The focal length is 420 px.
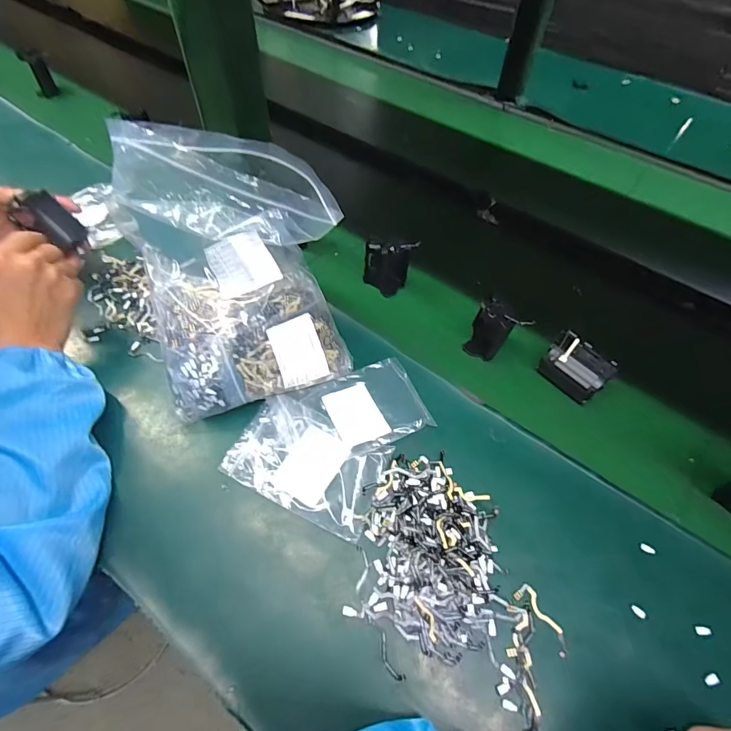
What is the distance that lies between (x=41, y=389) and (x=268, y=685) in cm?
31.1

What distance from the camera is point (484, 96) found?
2.840 feet

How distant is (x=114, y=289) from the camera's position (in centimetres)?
51.9

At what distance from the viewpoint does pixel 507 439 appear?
426 mm

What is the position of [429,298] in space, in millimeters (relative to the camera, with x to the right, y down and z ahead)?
(83, -87, 542)

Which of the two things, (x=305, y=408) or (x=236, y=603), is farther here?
(x=305, y=408)

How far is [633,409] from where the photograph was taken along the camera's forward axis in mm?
457

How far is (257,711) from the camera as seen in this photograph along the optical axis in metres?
0.31

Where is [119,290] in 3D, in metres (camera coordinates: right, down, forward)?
(-0.307, -0.094, 0.519)

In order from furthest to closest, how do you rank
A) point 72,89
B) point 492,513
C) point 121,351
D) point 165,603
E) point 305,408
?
point 72,89, point 121,351, point 305,408, point 492,513, point 165,603

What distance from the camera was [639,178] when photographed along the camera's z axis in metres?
0.72

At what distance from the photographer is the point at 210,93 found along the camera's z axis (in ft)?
1.09

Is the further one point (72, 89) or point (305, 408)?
point (72, 89)

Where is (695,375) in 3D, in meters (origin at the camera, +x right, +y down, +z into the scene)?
(0.425, 0.012, 0.541)

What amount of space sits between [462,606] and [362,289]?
37.0 centimetres

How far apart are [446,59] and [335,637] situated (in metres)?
1.13

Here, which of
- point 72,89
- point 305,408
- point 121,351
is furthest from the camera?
point 72,89

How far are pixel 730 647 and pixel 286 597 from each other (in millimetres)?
357

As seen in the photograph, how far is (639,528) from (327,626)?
0.954ft

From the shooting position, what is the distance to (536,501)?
1.292ft

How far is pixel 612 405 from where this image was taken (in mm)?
464

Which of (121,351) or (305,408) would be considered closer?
(305,408)

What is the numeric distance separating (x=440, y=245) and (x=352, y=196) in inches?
7.45
